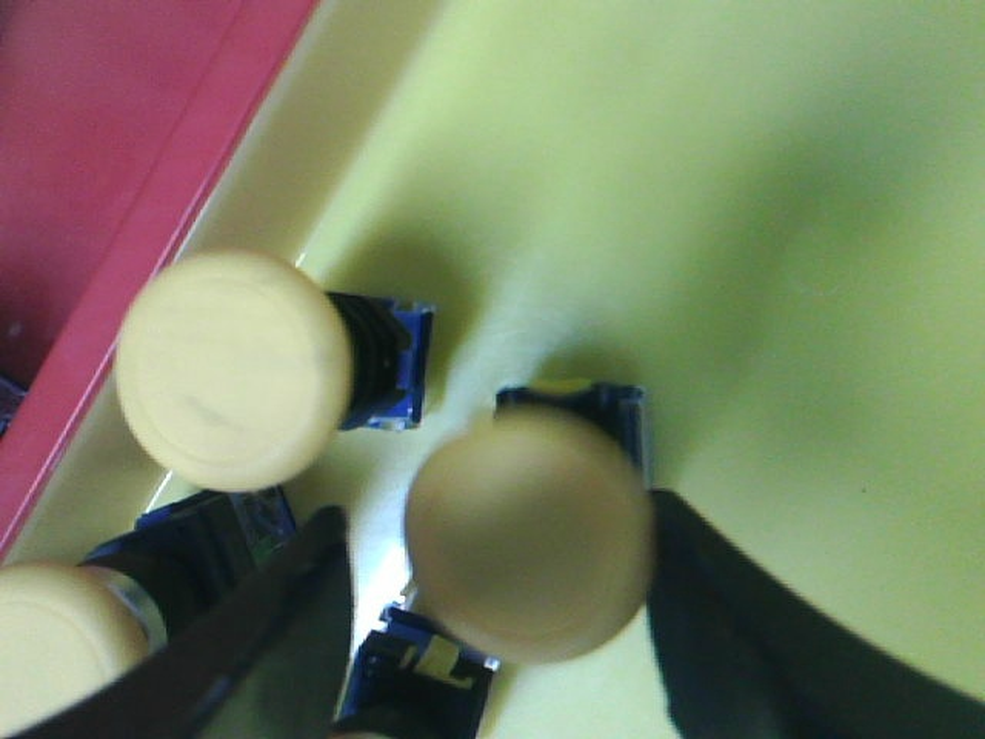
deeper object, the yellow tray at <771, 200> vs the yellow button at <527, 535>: yellow tray
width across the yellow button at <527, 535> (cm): 4
